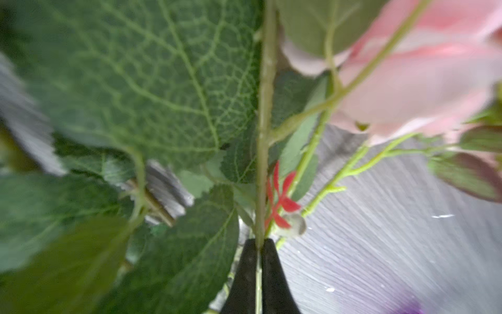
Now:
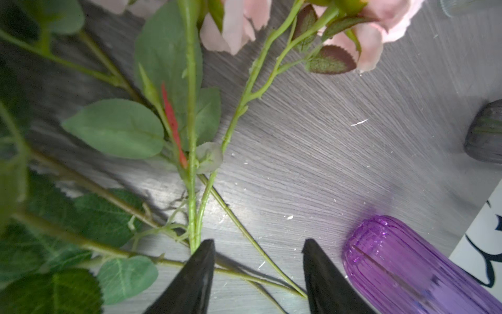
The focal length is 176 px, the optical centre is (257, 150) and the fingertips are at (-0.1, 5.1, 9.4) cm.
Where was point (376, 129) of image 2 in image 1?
[459, 226]
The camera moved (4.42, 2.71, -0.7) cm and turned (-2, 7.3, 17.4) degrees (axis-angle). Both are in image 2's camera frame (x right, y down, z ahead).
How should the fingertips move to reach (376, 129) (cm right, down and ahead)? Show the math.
Same point in image 1: (459, 226)
Lens distortion: small
Without the rotation = (459, 226) rotated by (2, -7.3, -17.4) degrees = (423, 158)
Disparity in x = 423 - 376 = 47 px
Pixels from centre = 423 - 257 = 166 px
Depth = (focal length · move right - pixels from centre · move ahead) / disparity = (176 · 4.42 - 166 · (-0.7)) / 47 = (777.92 - (-116.2)) / 47 = 894.12 / 47 = 19.0 cm
Right of the camera ≈ 12.9 cm
Down from the camera ≈ -2.1 cm
From the fingertips = (right, down, depth) - fingertips = (12.9, -2.1, 19.0) - (-0.1, 5.1, 9.4) = (13.0, -7.2, 9.6) cm
Between the fingers? no
